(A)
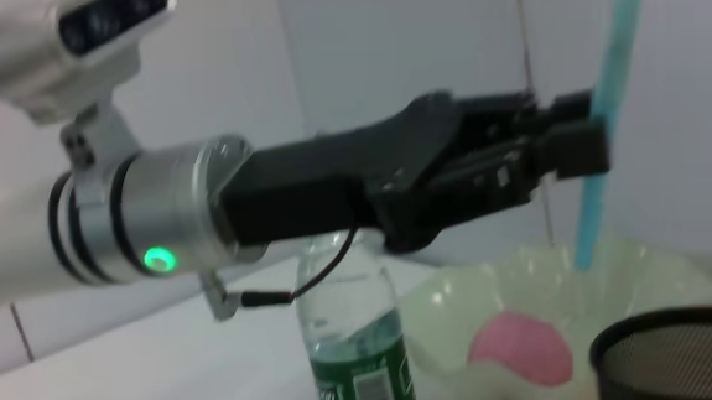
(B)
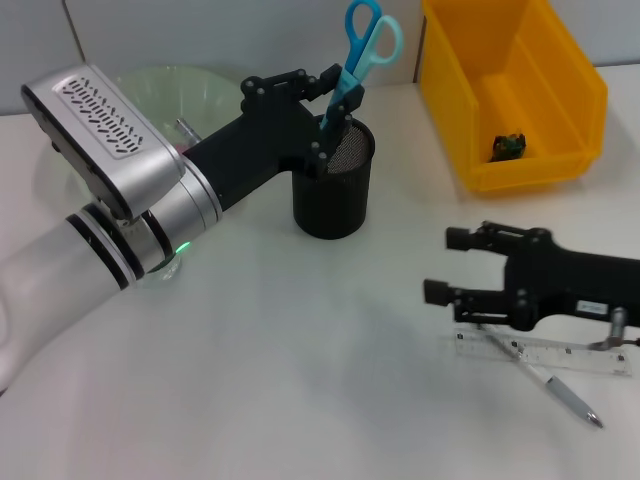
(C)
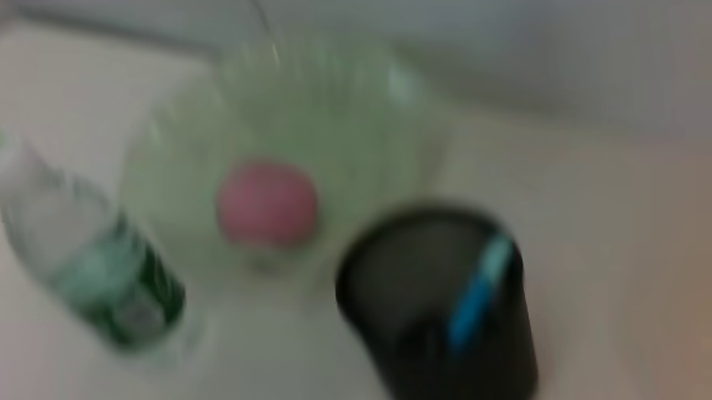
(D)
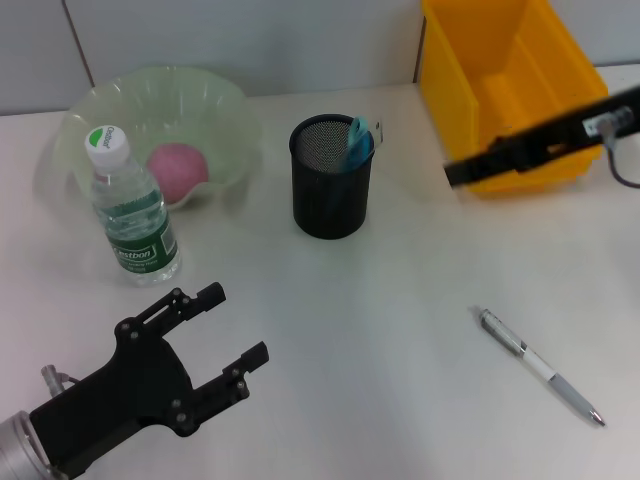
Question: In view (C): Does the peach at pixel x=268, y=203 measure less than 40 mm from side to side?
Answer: no

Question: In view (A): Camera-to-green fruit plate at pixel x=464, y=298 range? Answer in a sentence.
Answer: I'd say 597 mm.

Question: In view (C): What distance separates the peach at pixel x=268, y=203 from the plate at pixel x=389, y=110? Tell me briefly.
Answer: Estimated: 112 mm.

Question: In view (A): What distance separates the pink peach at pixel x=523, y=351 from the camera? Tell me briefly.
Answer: 464 mm.

